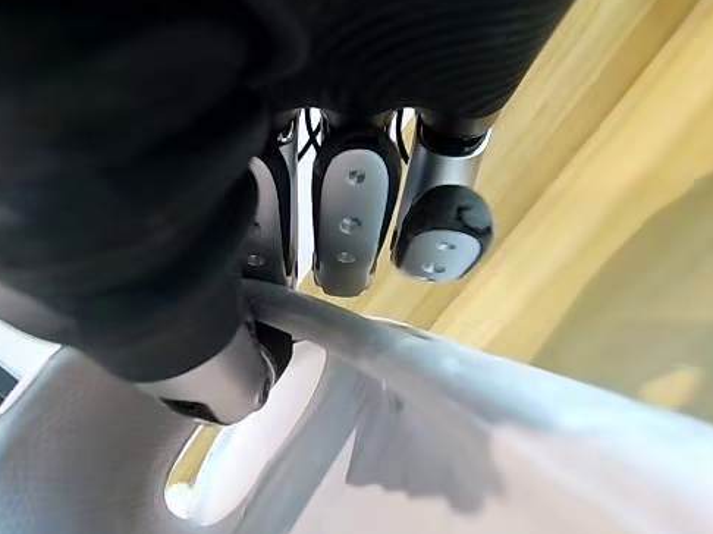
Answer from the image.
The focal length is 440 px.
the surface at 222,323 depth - 7 cm
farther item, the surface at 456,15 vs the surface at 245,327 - the surface at 245,327
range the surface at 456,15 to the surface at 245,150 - 3 cm
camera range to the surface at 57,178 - 4 cm
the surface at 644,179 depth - 19 cm
